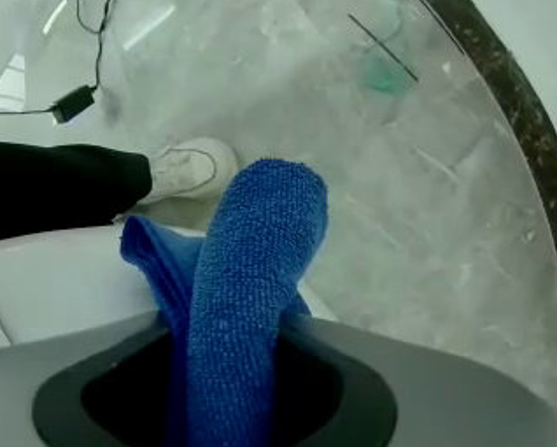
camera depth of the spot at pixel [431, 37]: 0.359 m
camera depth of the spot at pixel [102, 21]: 0.500 m
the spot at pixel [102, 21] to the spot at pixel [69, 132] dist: 0.341 m
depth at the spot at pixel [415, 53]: 0.370 m
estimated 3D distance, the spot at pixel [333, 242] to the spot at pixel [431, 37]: 0.380 m
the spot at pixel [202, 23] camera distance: 0.441 m
